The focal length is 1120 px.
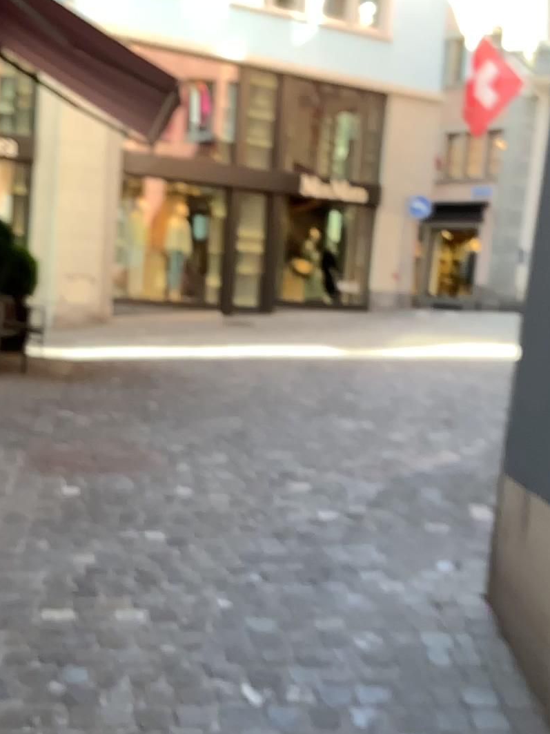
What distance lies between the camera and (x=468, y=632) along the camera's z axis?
11.0ft

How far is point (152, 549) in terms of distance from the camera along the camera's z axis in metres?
3.96

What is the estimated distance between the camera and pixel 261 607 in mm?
3471

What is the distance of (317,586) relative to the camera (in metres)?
3.66

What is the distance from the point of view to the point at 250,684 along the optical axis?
2.96m

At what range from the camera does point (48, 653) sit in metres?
3.06

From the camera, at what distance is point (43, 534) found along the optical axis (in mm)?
4069

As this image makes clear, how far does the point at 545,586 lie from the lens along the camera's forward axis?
9.98ft
